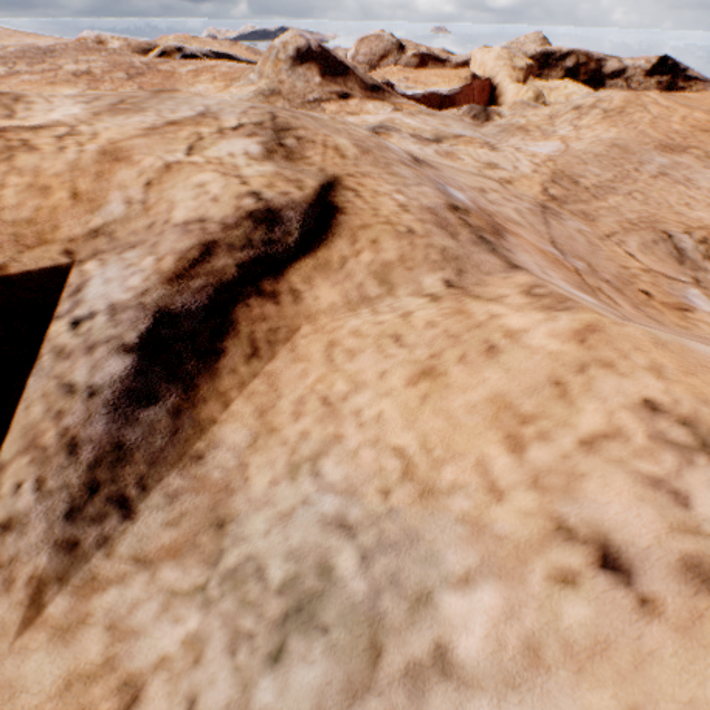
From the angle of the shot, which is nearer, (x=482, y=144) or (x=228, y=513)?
(x=228, y=513)

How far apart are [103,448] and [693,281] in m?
7.52

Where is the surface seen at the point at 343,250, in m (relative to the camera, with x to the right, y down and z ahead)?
(-0.11, -1.01, 4.66)

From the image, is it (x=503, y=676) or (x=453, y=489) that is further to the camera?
(x=453, y=489)

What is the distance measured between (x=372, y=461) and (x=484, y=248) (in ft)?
8.53

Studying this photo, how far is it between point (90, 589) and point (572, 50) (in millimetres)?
62888

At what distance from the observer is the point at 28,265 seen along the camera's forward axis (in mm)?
4355

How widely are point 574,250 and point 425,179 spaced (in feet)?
7.44

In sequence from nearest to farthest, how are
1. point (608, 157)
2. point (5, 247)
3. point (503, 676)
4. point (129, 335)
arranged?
point (503, 676) → point (129, 335) → point (5, 247) → point (608, 157)

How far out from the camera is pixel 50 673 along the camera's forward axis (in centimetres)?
311

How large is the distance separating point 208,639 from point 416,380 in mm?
2016

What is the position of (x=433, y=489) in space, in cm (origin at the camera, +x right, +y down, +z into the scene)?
(47, 78, 301)

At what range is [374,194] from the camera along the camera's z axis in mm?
5283

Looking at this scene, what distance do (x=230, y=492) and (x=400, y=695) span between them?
5.68 feet

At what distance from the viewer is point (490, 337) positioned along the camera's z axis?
3.54 m

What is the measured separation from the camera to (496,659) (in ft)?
7.83

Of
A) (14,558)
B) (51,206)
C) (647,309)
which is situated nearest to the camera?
(14,558)

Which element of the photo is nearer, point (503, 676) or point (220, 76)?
point (503, 676)

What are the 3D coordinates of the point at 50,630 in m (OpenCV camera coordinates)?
(-1.84, 1.65, 3.25)

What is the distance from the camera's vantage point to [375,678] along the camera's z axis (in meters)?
2.58

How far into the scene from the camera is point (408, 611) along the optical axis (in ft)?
8.86

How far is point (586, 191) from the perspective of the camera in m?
8.84

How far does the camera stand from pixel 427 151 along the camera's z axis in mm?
9406
